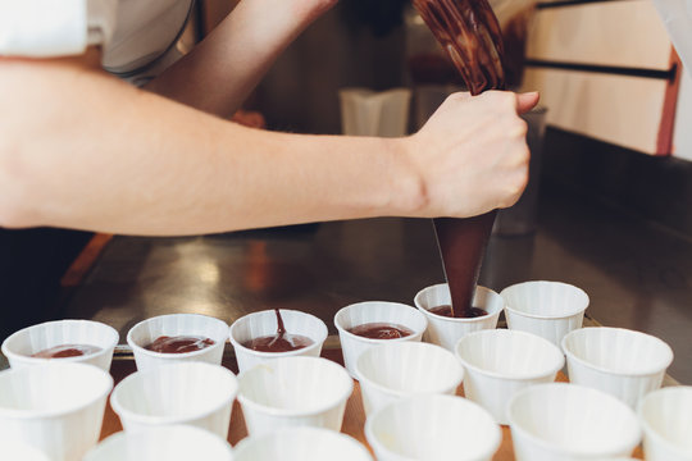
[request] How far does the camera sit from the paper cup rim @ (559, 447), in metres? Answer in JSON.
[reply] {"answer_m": 0.511}
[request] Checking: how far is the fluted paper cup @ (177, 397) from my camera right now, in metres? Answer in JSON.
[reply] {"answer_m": 0.588}
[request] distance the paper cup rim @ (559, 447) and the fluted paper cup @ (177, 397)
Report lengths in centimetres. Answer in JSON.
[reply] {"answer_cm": 21.9}
